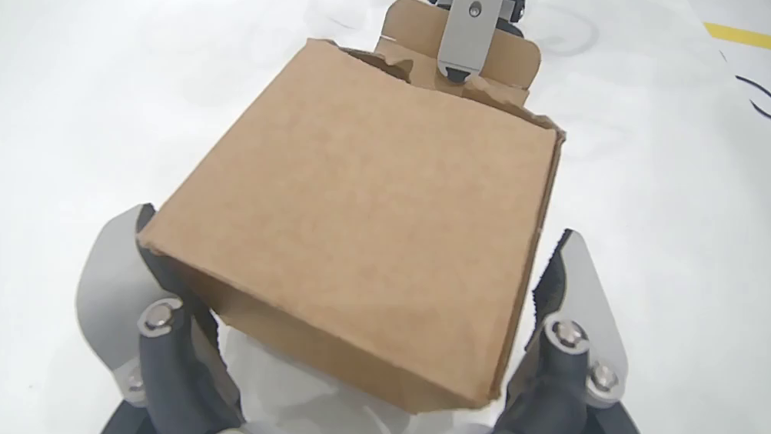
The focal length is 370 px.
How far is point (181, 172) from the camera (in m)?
0.188
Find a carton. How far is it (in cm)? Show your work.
Pixel: (363, 217)
Endpoints: (238, 119), (533, 257)
Size in pixels = √((533 - 238)² + (257 - 119)²) = 326 px
Actual size ≈ 8.7 cm
Distance from the camera = focal length × actual size / size in pixels = 370 × 8.7 / 326 = 9.9 cm
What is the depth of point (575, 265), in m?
0.102
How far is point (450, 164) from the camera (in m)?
0.098
